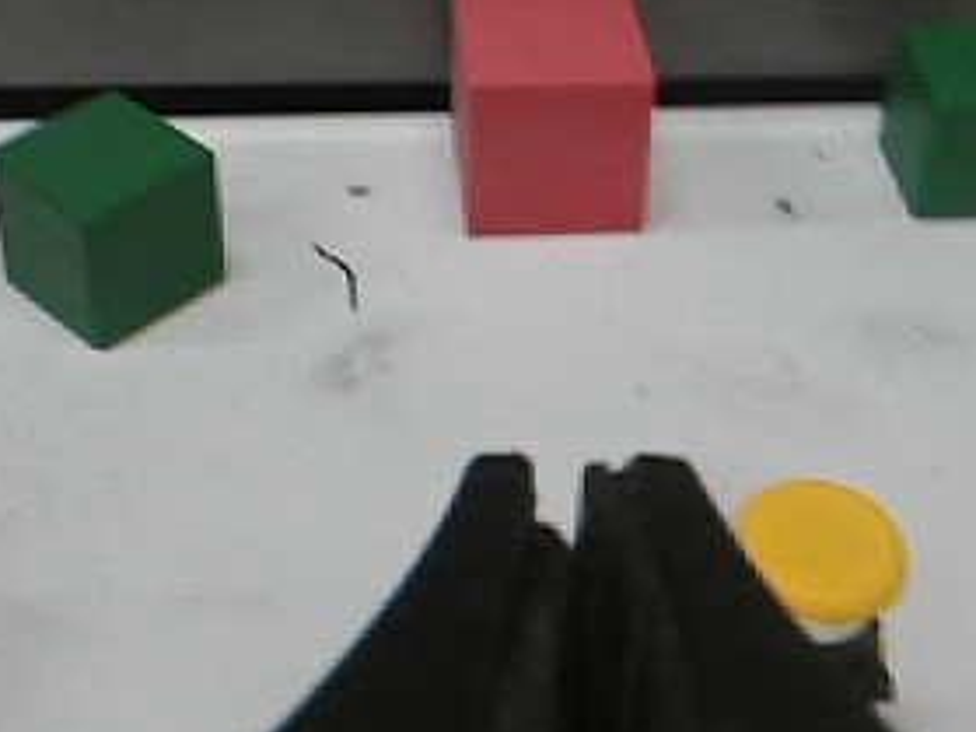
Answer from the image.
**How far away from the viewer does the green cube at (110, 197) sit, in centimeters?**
Estimated at 48.7cm.

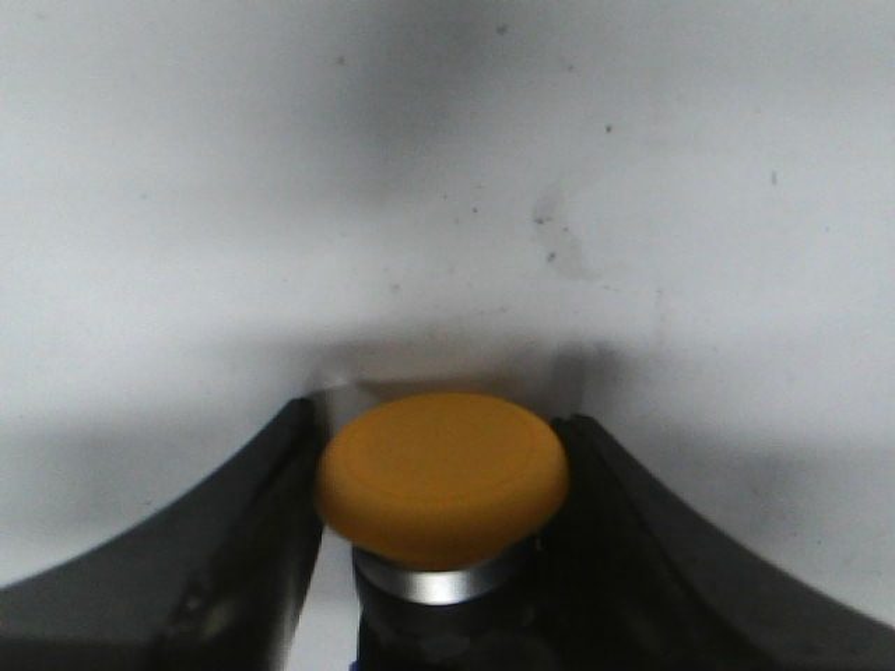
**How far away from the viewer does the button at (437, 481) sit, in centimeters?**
Estimated at 9.4cm.

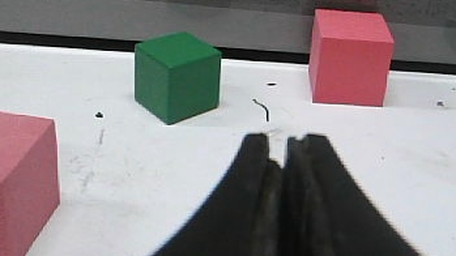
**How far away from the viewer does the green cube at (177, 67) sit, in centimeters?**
Estimated at 46.2cm.

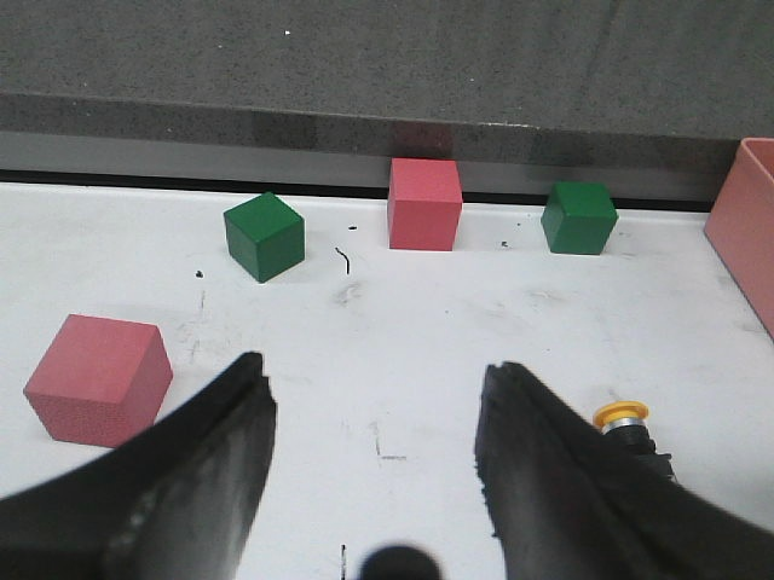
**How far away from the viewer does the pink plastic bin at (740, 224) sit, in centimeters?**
Estimated at 54.0cm.

